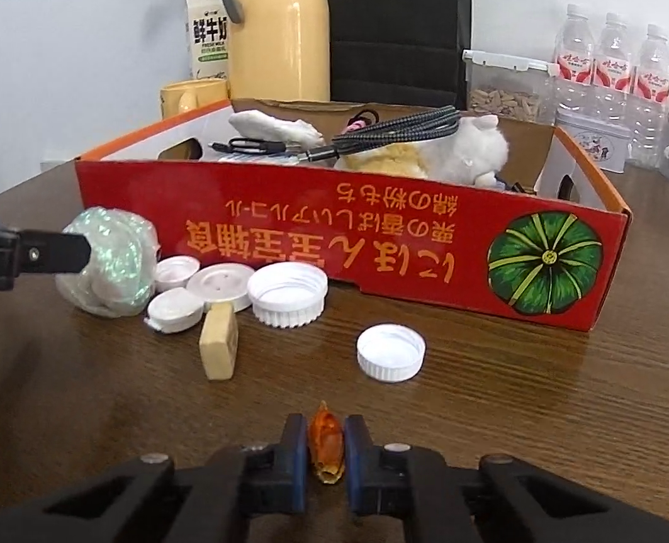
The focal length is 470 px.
**I'm wondering how far point (626, 99) is from point (543, 387). I need it in cm.**
I get 57.5 centimetres.

**Between the red cardboard box at (387, 251) and point (626, 99), which is nearer the lens?**
The red cardboard box at (387, 251).

**Which one's nearer, the brown wooden table at (576, 427) or the orange candy wrapper at (325, 443)?**
Pretty sure it's the orange candy wrapper.

**Point (303, 542) and point (571, 382): which is further from the camera?**
Point (571, 382), I'd say.

**Report the depth value at the small beige block at (219, 340). I need it in cm.**
About 18.9 centimetres.

**Measure the red cardboard box at (387, 251) to the small beige block at (219, 340), straight line. I need it in cm.**
Around 9.8 centimetres, point to point.

